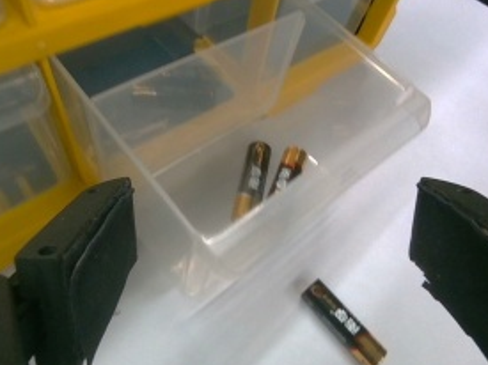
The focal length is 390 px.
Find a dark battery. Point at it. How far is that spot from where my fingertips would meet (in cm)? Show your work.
Where the fingertips would meet: at (266, 202), depth ≈ 11.4 cm
Dark battery: at (352, 333), depth ≈ 19.3 cm
Ahead = object depth - fingertip depth = 19.3 - 11.4 = 7.9 cm
Right of the fingertips ≈ 5.0 cm
Down from the fingertips ≈ 7.1 cm
Distance = √(ahead² + right² + down²) = √(7.9² + 5.0² + 7.1²) = 11.7 cm
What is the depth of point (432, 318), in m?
0.218
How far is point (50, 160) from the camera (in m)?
0.185
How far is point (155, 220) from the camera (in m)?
0.145
